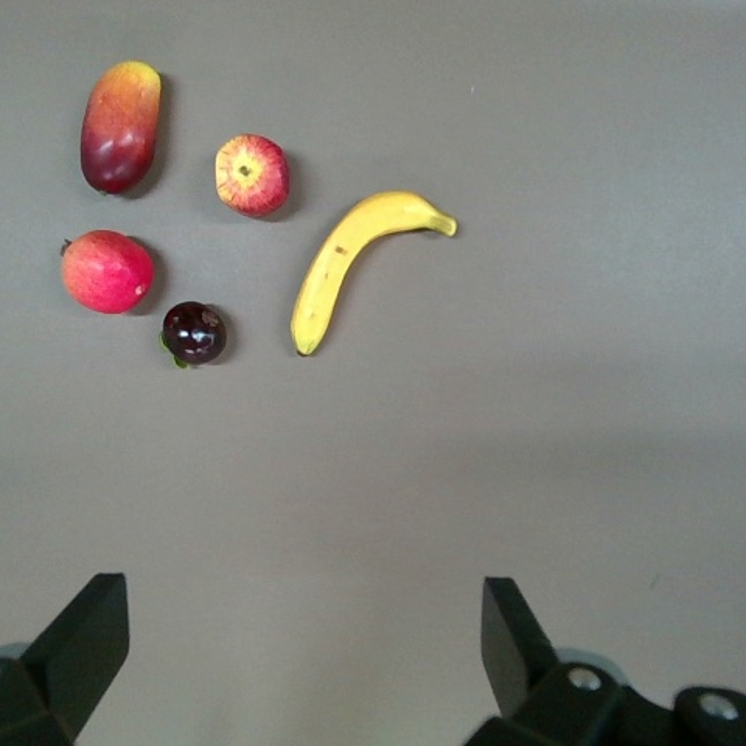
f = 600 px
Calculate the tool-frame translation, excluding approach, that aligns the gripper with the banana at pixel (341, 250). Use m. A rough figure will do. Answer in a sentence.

The sideways and vertical offset from the gripper's axis to the banana at pixel (341, 250) is 0.01 m right and 0.15 m up.

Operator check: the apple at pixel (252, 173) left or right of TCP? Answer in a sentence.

In this image, the apple at pixel (252, 173) sits on the gripper's left.

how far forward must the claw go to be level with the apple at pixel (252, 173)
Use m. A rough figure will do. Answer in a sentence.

Looking down the gripper's axis, the fingertips are behind the apple at pixel (252, 173) by 0.38 m.

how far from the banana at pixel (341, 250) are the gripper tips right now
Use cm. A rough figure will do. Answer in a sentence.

Measured at the fingertips, my distance to the banana at pixel (341, 250) is 43 cm.

